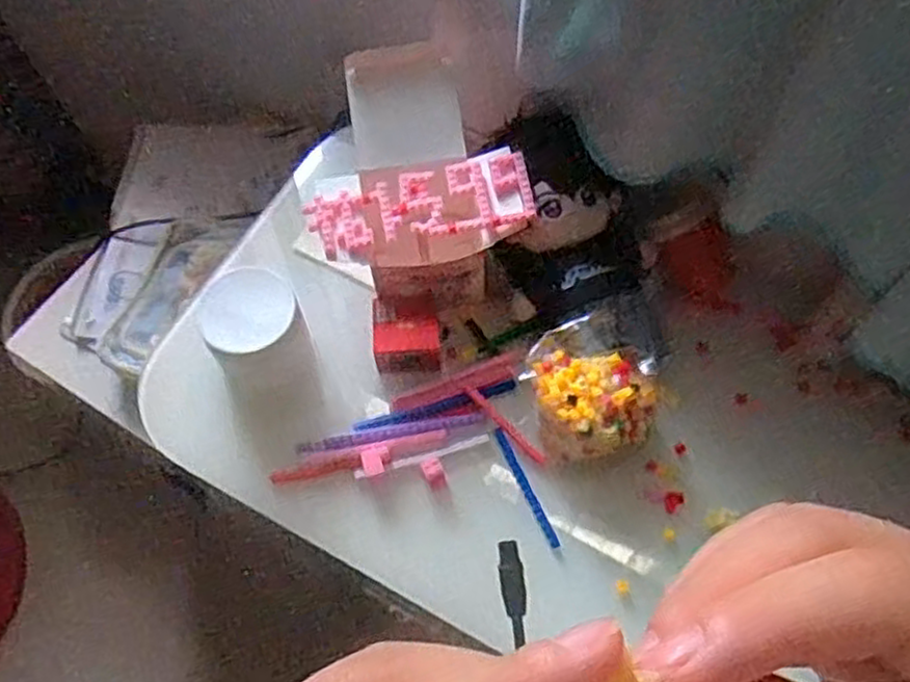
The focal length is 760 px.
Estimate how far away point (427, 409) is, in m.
0.613
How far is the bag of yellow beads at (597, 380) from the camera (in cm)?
58.9
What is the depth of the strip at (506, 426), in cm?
61.0
